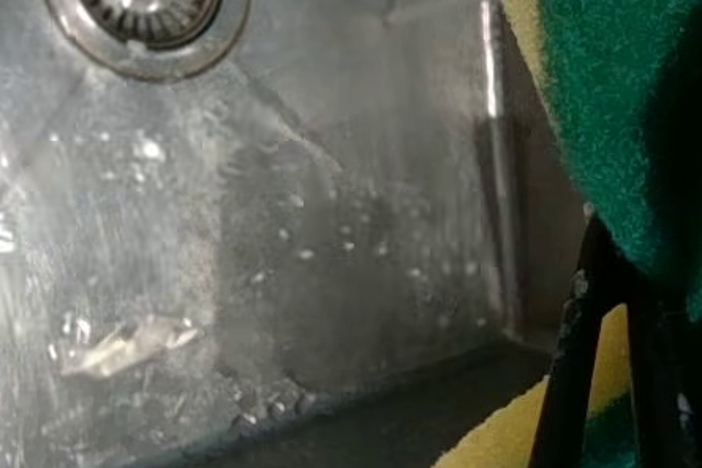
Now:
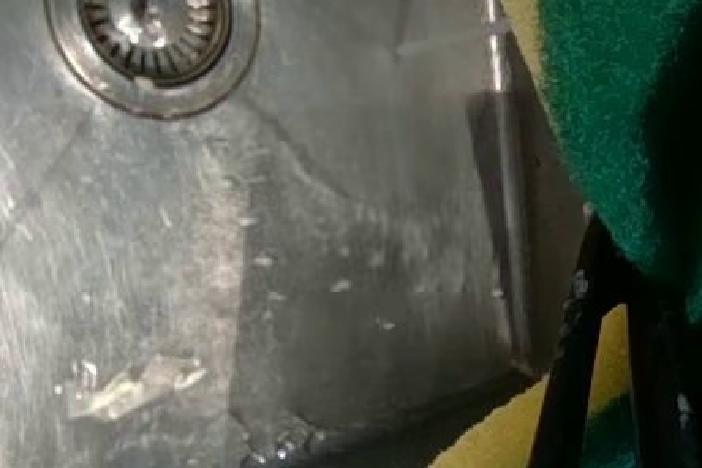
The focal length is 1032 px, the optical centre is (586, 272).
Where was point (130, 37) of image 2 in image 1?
[122, 1]
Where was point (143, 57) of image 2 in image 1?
[135, 21]
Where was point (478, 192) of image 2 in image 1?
[468, 159]
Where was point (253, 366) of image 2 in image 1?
[244, 327]
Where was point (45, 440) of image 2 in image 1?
[38, 395]
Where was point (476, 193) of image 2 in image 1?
[467, 161]
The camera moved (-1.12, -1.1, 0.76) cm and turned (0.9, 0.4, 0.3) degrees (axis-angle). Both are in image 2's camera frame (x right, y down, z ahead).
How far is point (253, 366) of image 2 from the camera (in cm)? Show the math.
Same point in image 1: (244, 327)
Lens distortion: small
Without the rotation = (244, 327) rotated by (-0.9, -0.4, -0.3) degrees = (236, 345)
Shift in y = 345 − 366 = -21 px
Pixels from centre = 345 − 272 = 73 px
Depth = (focal length × move down − pixels from centre × move ahead) / shift = (1032 × (-1.1) − 73 × 0.76) / (-21) = (-1135.2 − 55.48) / (-21) = -1190.68 / (-21) = 56.7 cm
